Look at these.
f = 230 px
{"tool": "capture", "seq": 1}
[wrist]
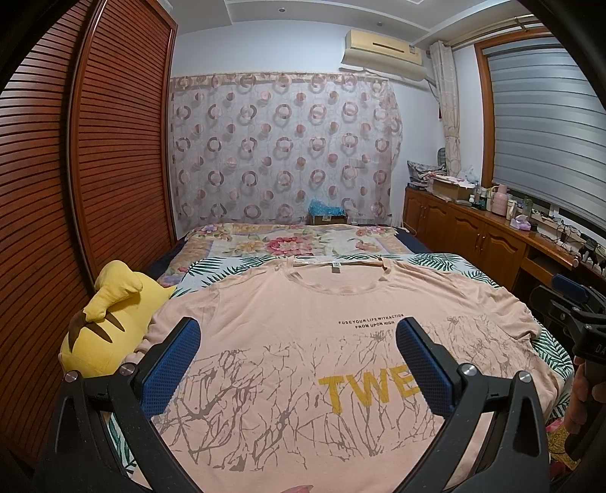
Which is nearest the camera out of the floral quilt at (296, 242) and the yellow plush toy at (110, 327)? Of the yellow plush toy at (110, 327) and the floral quilt at (296, 242), the one nearer the lens is the yellow plush toy.
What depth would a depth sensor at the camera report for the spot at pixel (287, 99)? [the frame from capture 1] The image puts the spot at pixel (287, 99) at a depth of 169.6 centimetres.
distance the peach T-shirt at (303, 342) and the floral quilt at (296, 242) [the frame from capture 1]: The Euclidean distance from the peach T-shirt at (303, 342) to the floral quilt at (296, 242) measures 102.0 centimetres.
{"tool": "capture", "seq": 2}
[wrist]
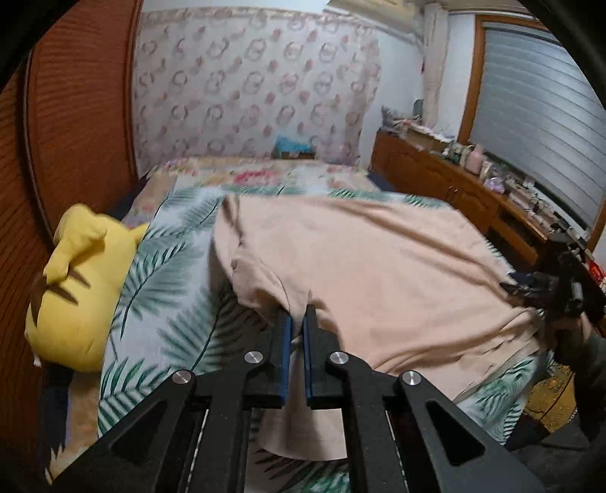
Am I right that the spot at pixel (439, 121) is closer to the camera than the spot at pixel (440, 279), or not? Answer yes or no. no
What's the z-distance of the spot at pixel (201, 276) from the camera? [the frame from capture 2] The depth of the spot at pixel (201, 276) is 23.2 centimetres.
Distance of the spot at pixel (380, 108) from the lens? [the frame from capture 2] The spot at pixel (380, 108) lies at roughly 183.1 centimetres from the camera.
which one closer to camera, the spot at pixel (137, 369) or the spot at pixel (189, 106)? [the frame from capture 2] In the depth comparison of the spot at pixel (137, 369) and the spot at pixel (189, 106), the closer one is the spot at pixel (137, 369).
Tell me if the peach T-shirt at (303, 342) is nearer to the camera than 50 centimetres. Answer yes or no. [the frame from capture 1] yes
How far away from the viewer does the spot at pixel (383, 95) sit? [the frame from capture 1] The camera sees the spot at pixel (383, 95) at a depth of 171.0 centimetres.
